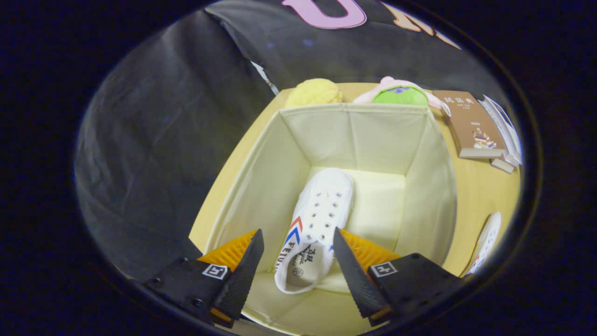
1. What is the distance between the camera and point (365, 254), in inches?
3.5
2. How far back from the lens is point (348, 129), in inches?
7.6
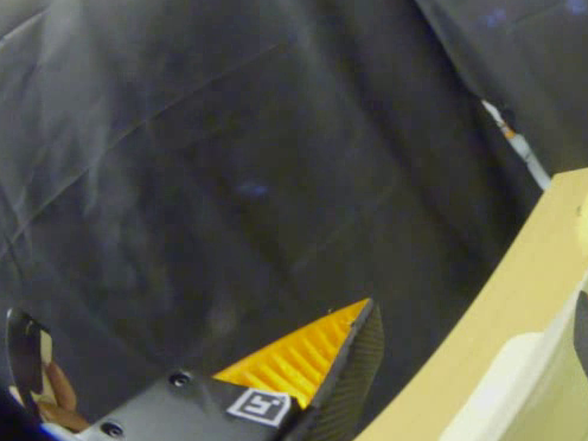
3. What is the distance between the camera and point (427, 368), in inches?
23.2
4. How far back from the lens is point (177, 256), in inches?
26.8
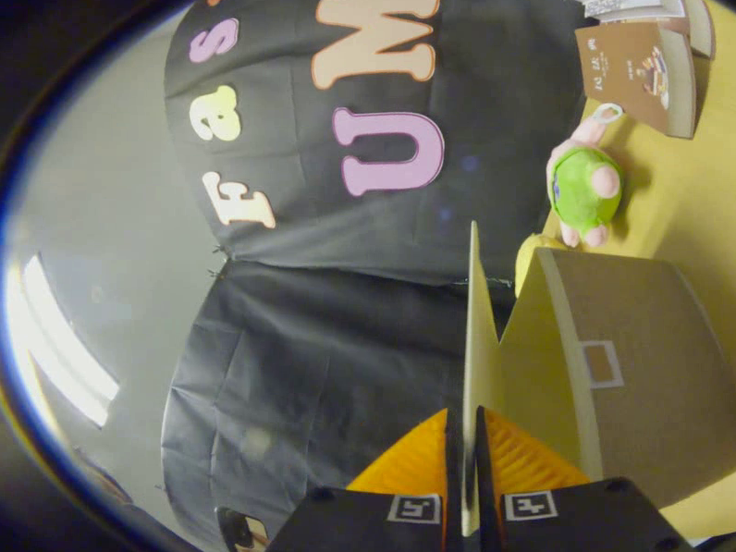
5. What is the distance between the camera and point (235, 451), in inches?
31.5
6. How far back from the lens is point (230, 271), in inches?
55.3
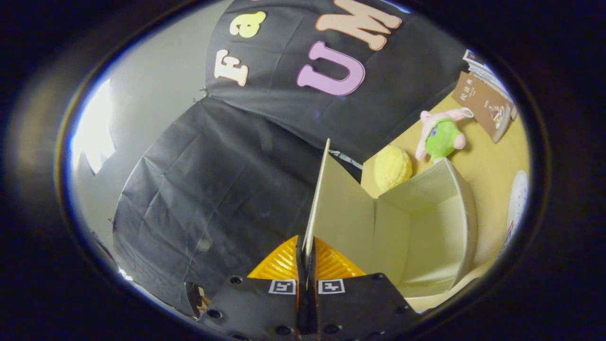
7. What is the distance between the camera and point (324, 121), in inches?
34.4
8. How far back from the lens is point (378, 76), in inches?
20.4
